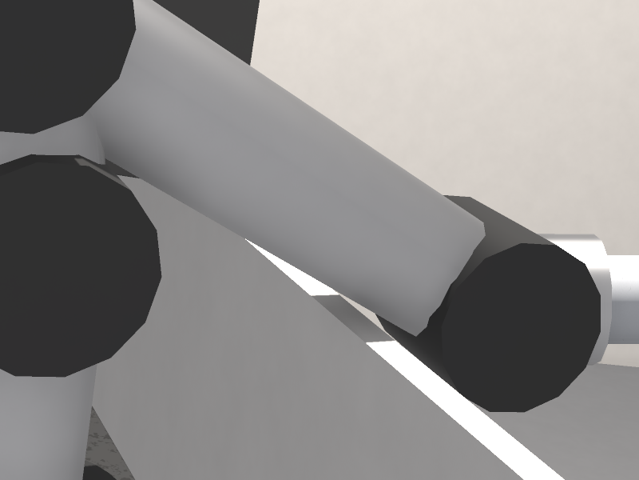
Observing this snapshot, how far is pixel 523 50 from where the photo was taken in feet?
13.80

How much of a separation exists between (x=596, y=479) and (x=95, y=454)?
2816mm

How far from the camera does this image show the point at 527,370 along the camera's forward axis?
0.82m

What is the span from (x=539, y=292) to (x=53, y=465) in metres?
0.29

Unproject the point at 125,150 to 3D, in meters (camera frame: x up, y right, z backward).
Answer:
(0.043, -0.093, -0.686)

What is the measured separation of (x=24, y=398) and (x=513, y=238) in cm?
28.9

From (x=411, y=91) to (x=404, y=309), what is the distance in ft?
11.22

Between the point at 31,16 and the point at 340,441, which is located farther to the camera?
the point at 340,441

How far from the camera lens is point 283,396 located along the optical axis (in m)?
0.87

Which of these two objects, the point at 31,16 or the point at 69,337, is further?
the point at 69,337

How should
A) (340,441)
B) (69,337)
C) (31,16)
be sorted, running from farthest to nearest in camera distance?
(340,441), (69,337), (31,16)

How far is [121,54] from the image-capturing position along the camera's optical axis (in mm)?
631

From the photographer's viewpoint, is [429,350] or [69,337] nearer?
[69,337]

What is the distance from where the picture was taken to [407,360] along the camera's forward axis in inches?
29.34

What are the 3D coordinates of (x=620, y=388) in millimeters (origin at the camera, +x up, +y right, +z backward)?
(-445, 904, -4292)

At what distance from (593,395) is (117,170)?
3311 millimetres

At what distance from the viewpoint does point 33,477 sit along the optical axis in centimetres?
68.9

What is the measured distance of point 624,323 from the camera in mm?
844

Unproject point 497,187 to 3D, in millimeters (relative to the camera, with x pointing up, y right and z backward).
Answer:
(158, 535, -4301)

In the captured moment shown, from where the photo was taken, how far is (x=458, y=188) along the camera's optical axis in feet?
14.04

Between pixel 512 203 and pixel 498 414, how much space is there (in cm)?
73.6

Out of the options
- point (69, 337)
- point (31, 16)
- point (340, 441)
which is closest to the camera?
point (31, 16)

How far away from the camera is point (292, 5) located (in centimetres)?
405.3
